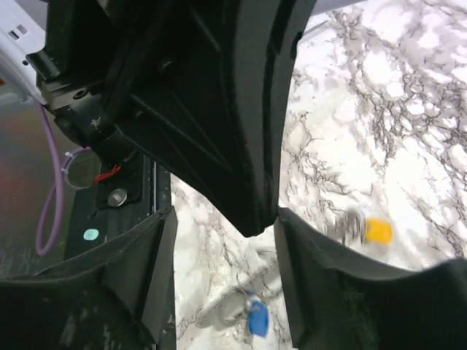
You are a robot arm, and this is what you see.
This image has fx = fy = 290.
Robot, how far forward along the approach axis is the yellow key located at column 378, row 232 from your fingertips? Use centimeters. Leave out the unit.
7.4
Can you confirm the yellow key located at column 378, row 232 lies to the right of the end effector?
yes
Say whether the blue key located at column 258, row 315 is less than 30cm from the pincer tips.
yes
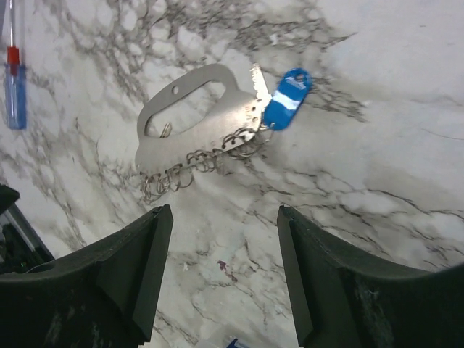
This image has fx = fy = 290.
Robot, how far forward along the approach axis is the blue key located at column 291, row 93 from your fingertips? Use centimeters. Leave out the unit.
10.0
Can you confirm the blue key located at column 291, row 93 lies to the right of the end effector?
yes
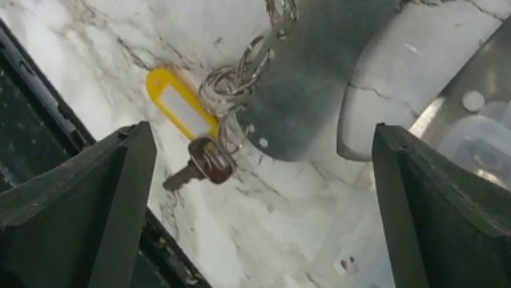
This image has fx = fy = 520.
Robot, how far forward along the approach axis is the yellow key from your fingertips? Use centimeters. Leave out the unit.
7.7
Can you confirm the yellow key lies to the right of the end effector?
no
